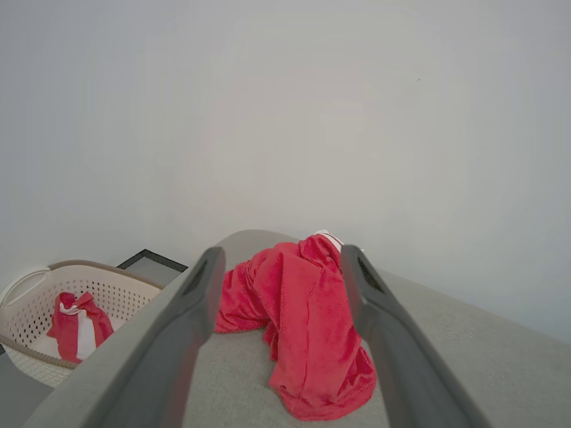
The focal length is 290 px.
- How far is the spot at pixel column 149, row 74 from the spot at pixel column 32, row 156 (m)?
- The distance is about 0.316 meters.
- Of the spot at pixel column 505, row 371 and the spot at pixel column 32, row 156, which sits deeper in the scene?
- The spot at pixel column 32, row 156 lies farther out.
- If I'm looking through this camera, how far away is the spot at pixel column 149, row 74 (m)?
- Approximately 0.695 meters.
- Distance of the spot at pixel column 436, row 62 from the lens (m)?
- 0.523 meters, roughly.
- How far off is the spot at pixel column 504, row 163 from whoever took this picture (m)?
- 0.557 meters from the camera.
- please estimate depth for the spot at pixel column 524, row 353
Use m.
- Somewhere near 0.392 meters.
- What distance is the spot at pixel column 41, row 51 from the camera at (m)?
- It's 0.495 meters away.
